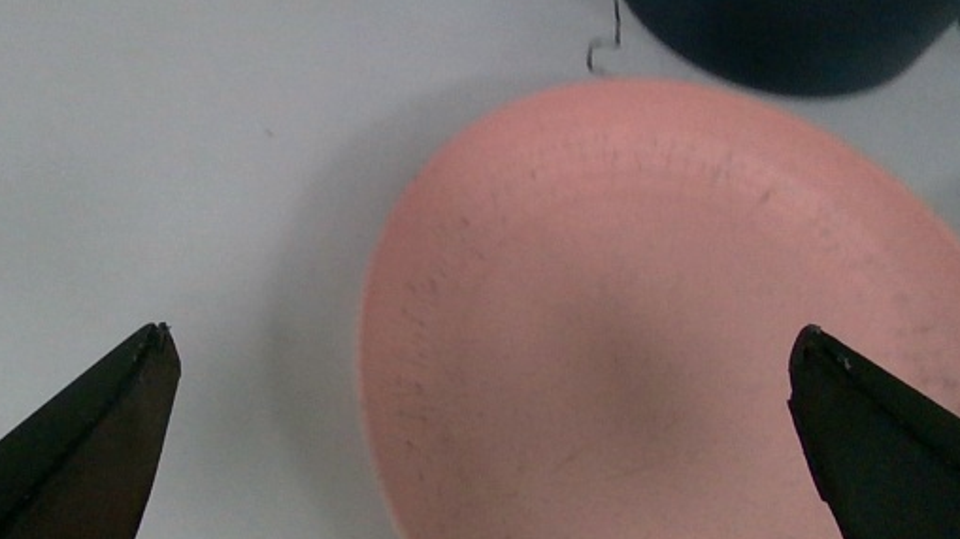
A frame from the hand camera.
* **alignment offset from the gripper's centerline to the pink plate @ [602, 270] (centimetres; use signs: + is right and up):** [6.9, -10.7]
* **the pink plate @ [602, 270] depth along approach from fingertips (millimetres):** 153
